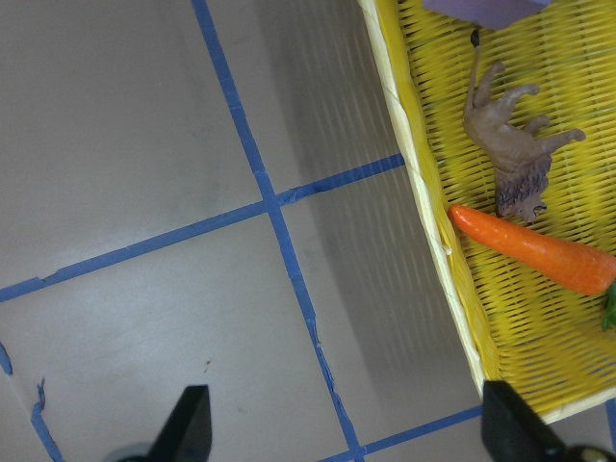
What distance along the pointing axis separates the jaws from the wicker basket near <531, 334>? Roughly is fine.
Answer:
about 21 cm
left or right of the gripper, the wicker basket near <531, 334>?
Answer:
right
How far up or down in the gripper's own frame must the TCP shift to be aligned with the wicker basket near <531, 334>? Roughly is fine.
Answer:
down: 5 cm
